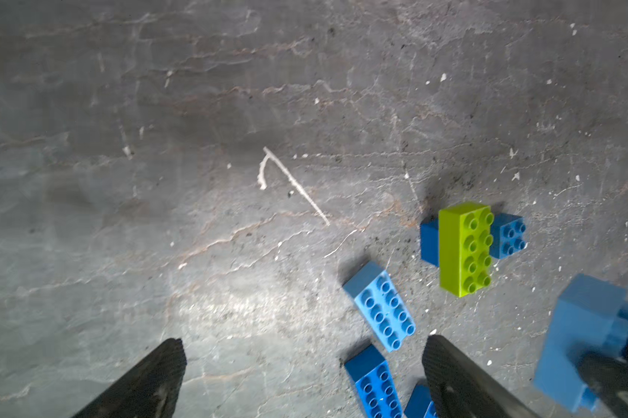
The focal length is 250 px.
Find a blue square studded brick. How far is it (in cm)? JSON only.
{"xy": [509, 225], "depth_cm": 23.3}
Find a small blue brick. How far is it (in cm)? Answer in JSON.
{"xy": [369, 288], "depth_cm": 18.5}
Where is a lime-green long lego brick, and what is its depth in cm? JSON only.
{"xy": [464, 220], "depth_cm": 18.1}
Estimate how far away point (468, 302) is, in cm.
25.8
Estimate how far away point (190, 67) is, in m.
0.139
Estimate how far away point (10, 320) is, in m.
0.131
